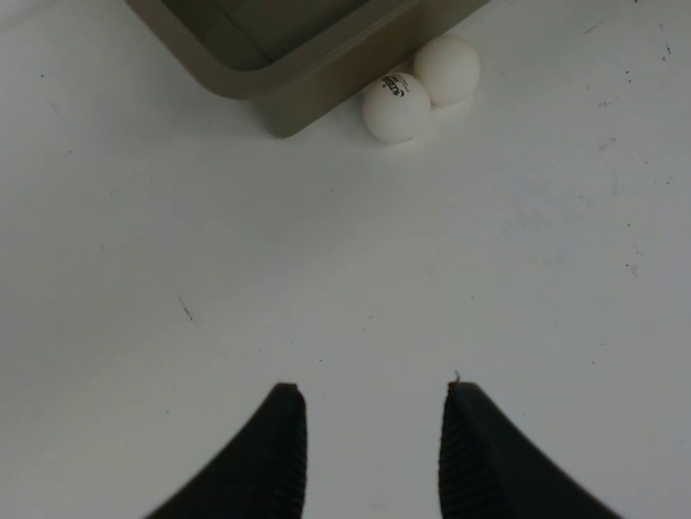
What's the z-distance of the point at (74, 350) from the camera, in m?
0.359m

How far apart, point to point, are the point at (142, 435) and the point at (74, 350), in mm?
64mm

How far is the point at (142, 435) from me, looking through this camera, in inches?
13.2in

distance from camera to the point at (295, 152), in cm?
40.3cm

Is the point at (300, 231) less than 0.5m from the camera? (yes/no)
yes

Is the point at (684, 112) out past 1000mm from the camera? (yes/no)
no

